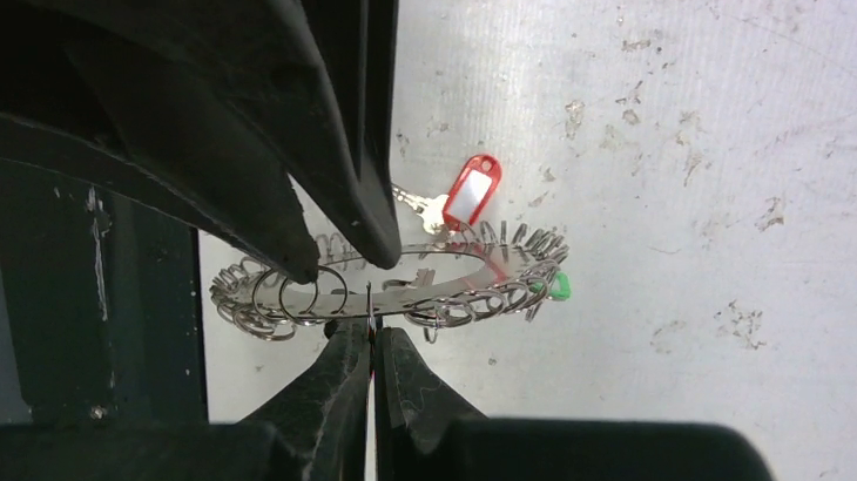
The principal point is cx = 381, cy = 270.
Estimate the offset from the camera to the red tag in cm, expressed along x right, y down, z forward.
(5.5, -4.8, 30.3)

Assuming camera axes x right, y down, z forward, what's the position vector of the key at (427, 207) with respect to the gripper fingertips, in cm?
(3.1, -5.7, 16.2)

